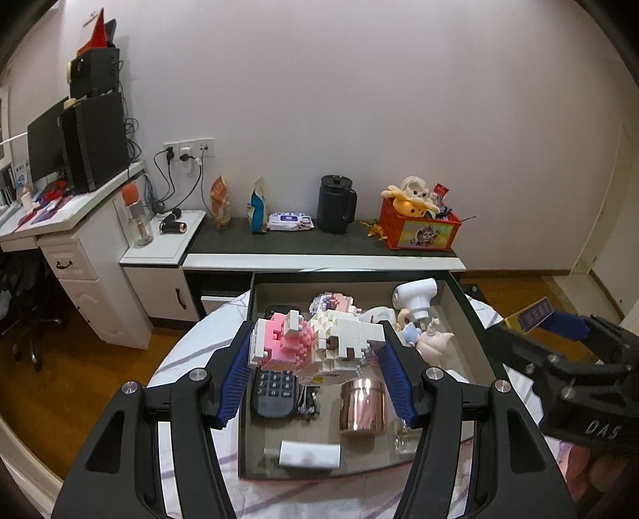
Pulled directly away from the camera, would the black jug lead the way ahead of the black remote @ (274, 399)?
Answer:
yes
If a photographer sorted just the black remote and the black jug into near and far layers, would the black jug go in the foreground or the background?
Answer:
the background
